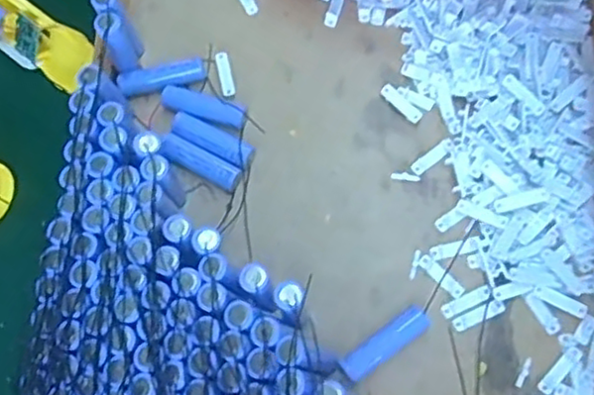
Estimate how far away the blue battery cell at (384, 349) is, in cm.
45.1
